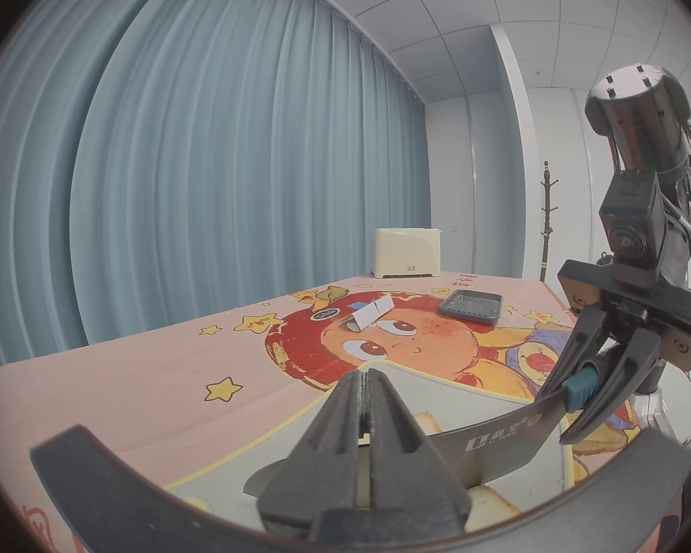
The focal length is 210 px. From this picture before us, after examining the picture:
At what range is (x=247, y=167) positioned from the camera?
0.78m

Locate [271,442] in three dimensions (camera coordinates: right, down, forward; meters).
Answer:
(-0.050, 0.110, 0.112)

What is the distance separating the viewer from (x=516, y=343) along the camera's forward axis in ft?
0.75

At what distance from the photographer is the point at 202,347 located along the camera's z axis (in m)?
0.23

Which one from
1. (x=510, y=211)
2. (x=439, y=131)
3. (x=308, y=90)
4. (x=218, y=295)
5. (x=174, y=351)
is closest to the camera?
(x=174, y=351)

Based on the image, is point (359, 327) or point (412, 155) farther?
point (412, 155)

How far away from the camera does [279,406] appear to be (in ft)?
0.49

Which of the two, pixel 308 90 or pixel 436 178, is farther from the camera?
pixel 436 178

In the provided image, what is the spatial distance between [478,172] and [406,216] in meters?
1.38

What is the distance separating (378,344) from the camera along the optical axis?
0.26 meters

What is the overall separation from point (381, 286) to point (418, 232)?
0.753 feet

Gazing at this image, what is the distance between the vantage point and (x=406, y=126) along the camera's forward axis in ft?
6.42

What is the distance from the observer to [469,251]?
2605mm

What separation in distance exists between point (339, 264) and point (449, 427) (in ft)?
4.12

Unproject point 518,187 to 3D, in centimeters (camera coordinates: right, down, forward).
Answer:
(203.7, -104.0, 182.9)

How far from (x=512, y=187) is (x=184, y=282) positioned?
3.28m

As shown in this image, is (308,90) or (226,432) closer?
(226,432)

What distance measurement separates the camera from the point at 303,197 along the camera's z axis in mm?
1020

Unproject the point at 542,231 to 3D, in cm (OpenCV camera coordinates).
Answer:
(210.7, -47.1, 161.8)

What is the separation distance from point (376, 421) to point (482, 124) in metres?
3.48

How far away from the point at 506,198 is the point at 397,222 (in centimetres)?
163.8

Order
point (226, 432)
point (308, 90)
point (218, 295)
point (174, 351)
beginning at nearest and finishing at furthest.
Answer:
point (226, 432), point (174, 351), point (218, 295), point (308, 90)

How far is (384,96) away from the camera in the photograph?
1533 millimetres
